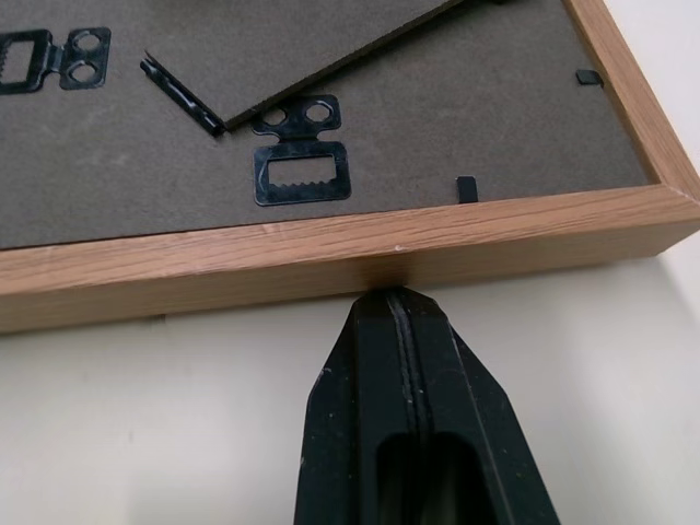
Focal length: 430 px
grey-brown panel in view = true
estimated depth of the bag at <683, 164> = bag not found
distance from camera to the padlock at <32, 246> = padlock not visible
